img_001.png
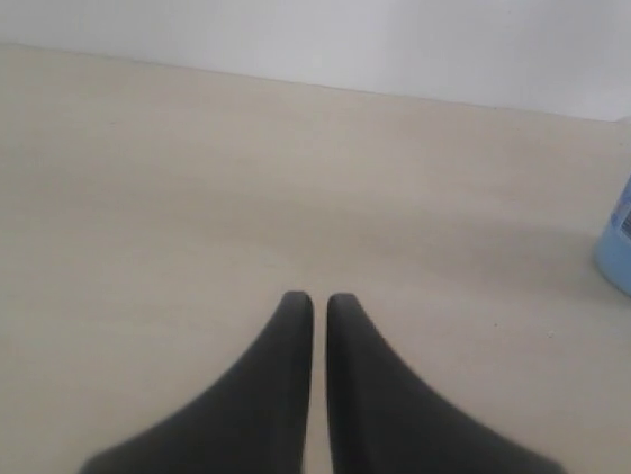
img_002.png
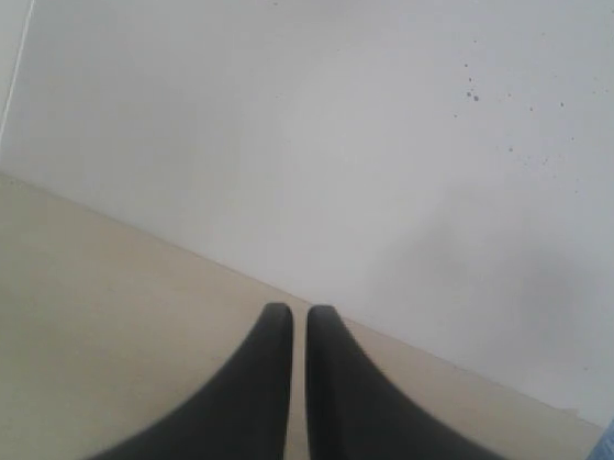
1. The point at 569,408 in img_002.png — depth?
0.653m
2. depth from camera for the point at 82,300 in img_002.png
0.514m
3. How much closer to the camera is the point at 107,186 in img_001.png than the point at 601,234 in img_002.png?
0.138m
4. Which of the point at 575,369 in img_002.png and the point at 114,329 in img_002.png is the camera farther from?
the point at 575,369 in img_002.png
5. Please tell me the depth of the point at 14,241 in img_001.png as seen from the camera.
0.381m
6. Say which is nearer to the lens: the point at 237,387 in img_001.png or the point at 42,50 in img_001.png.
the point at 237,387 in img_001.png
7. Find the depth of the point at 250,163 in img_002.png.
0.614m
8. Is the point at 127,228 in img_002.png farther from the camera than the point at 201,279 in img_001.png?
yes
